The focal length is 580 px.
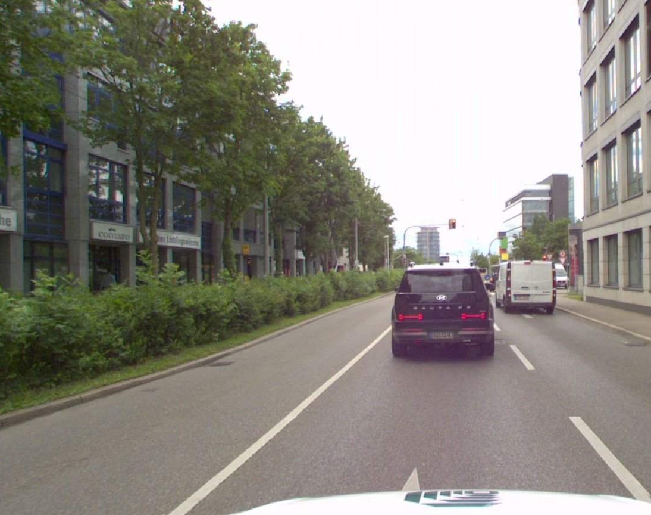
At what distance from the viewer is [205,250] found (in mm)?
40162

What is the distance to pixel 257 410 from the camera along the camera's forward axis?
7042 millimetres

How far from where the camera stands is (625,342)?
11.7 m

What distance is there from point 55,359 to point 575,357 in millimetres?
8272

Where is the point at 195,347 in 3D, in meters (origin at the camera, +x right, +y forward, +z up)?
(-2.51, 12.68, -1.85)

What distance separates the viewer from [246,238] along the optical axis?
4625 centimetres

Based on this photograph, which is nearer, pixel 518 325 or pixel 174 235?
pixel 518 325

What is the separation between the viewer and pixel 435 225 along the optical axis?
53547mm

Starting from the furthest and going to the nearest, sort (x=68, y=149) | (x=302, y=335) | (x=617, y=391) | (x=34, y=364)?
(x=68, y=149) > (x=302, y=335) > (x=34, y=364) > (x=617, y=391)

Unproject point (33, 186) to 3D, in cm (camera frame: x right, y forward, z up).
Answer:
(-1166, 2717, 288)

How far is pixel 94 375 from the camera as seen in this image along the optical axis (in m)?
9.64

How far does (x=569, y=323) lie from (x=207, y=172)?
20631mm

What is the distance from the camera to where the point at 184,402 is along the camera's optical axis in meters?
7.95

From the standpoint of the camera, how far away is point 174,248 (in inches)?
1359

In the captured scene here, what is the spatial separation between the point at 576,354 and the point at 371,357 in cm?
380

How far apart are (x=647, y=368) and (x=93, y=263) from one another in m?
28.9

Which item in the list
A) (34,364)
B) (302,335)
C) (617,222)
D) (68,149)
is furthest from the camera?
(68,149)

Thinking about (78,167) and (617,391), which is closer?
(617,391)

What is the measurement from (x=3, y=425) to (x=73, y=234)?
20361 mm

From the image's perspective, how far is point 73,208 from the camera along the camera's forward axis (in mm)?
26460

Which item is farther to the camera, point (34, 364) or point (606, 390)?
point (34, 364)

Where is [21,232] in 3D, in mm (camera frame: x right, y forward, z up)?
(-10412, 23353, 859)

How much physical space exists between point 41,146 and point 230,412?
21.5 meters
